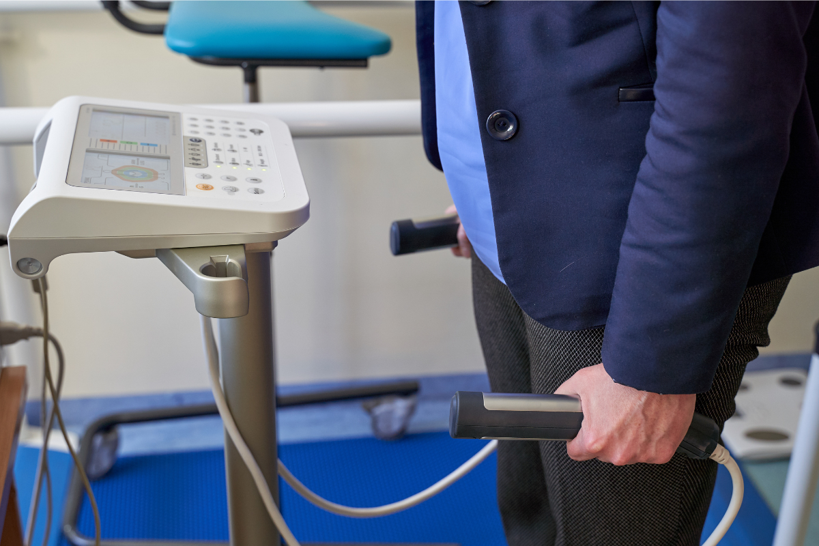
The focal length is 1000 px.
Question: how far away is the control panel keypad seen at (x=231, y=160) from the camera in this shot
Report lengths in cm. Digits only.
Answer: 96.5

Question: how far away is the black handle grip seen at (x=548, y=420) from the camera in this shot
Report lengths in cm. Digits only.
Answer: 89.0

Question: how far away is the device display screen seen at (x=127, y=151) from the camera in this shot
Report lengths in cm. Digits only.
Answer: 94.7

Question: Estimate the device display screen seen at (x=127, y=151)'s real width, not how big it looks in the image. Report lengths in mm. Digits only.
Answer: 103

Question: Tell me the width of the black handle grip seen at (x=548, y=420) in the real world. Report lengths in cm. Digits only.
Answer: 3.8

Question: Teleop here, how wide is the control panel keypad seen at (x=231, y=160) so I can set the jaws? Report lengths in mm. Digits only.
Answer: 111

